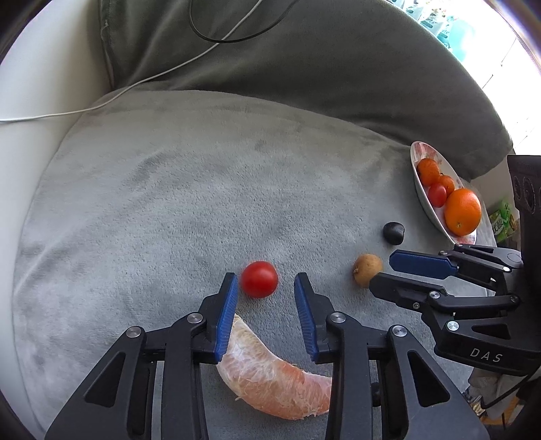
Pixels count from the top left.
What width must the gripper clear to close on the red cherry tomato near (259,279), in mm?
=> 26 mm
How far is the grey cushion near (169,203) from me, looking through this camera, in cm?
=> 14.9 cm
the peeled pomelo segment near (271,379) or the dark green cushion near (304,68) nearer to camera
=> the peeled pomelo segment
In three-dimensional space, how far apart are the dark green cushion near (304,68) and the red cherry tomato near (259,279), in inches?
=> 9.9 in
